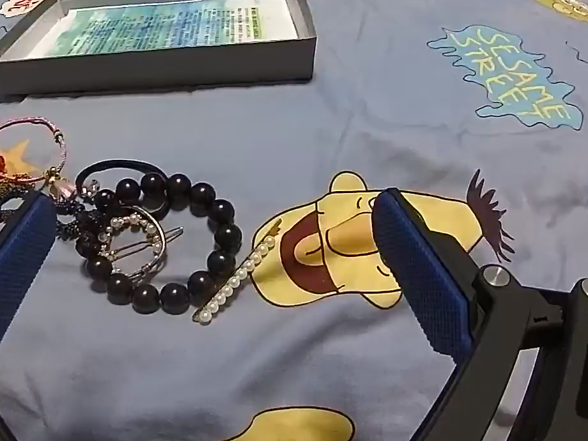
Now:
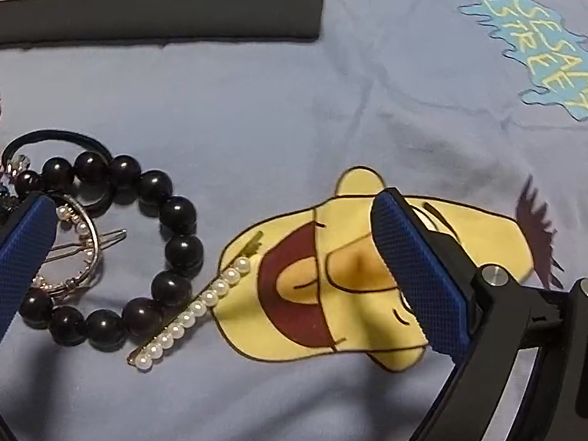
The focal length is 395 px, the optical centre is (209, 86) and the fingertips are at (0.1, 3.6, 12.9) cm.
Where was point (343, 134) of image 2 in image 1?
[333, 151]
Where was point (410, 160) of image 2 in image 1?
[383, 166]
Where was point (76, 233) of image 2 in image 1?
[144, 233]
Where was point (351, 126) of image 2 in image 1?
[338, 145]
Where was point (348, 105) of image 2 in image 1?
[335, 130]
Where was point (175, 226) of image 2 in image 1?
[220, 220]
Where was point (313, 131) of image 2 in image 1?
[310, 150]
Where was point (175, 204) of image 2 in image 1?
[219, 205]
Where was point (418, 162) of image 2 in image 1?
[390, 166]
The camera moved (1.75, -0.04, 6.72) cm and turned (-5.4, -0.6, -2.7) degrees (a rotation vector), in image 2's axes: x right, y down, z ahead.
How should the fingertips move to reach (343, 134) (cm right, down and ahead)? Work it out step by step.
In image 1: (333, 151)
Lens distortion: too large to triangulate
Depth by eye ≈ 16.6 cm
Right of the camera ≈ 5.9 cm
Down from the camera ≈ 2.1 cm
From the fingertips = (right, down, depth) − fingertips = (5.9, 2.1, 16.6) − (0.1, 3.6, 12.9) = (5.8, -1.5, 3.7) cm
Between the fingers? no
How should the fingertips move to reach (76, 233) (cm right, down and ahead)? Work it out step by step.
In image 1: (144, 233)
Lens distortion: too large to triangulate
Depth by eye ≈ 15.0 cm
Right of the camera ≈ -5.6 cm
Down from the camera ≈ 6.1 cm
From the fingertips = (right, down, depth) − fingertips = (-5.6, 6.1, 15.0) − (0.1, 3.6, 12.9) = (-5.7, 2.5, 2.1) cm
Between the fingers? no
